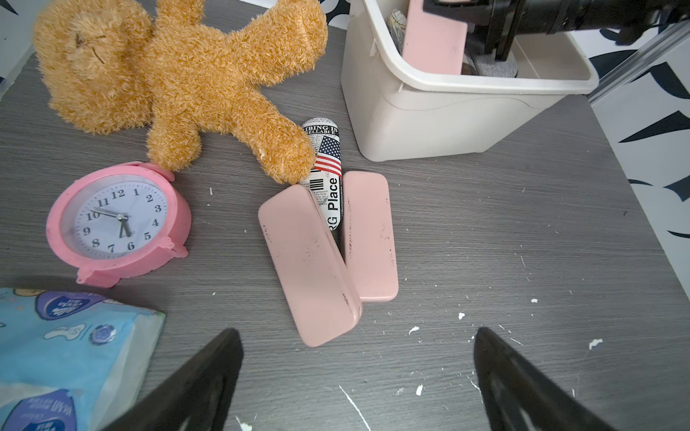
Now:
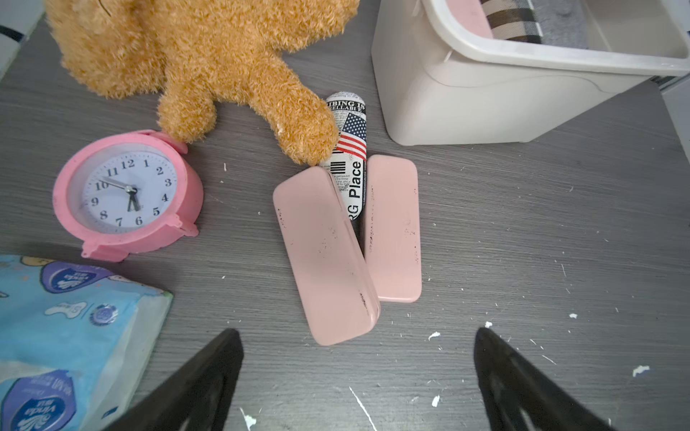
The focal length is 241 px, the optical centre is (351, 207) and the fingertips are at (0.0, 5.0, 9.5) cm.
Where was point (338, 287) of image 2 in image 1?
[323, 290]
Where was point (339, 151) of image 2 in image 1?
[317, 169]
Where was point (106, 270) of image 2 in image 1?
[99, 296]
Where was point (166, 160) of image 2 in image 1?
[156, 188]
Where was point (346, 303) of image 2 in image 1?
[330, 305]
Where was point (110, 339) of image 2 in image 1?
[109, 356]
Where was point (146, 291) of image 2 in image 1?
[141, 311]
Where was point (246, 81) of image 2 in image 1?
[229, 113]
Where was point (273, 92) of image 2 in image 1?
[254, 122]
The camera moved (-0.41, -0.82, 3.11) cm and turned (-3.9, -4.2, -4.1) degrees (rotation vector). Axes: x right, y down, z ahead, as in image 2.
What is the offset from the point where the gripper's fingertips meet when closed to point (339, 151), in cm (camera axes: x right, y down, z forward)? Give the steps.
Match in image 1: (317, 169)
Lens distortion: small
Without the rotation = (317, 169) rotated by (3.9, 4.2, 4.1) degrees = (338, 151)
Parallax in x = 338 - 339 = -1 px, too small to triangulate
Depth by eye ≈ 28.6 cm
Right of the camera ≈ -1.4 cm
Down from the camera ≈ -6.3 cm
Offset = (right, down, depth) - fingertips = (-1.4, -6.3, 28.6) - (0.0, 5.0, 9.5) = (-1.4, -11.3, 19.1) cm
Between the fingers? no
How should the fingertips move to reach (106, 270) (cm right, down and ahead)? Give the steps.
Match in image 1: (99, 296)
Lens distortion: small
Without the rotation = (99, 296) rotated by (3.9, 4.2, 4.1) degrees = (133, 257)
Parallax in x = 133 - 106 = 27 px
Pixels from centre = 133 - 351 = -218 px
Depth = (focal length · move right - pixels from centre · move ahead) / parallax = (241 · (-0.41) - (-218) · 3.11) / 27 = (-98.81 - (-677.98)) / 27 = 579.17 / 27 = 21.5 cm
Right of the camera ≈ -22.0 cm
Down from the camera ≈ 5.3 cm
Offset = (right, down, depth) - fingertips = (-22.0, 5.3, 21.5) - (0.0, 5.0, 9.5) = (-22.0, 0.3, 12.0) cm
Between the fingers? no
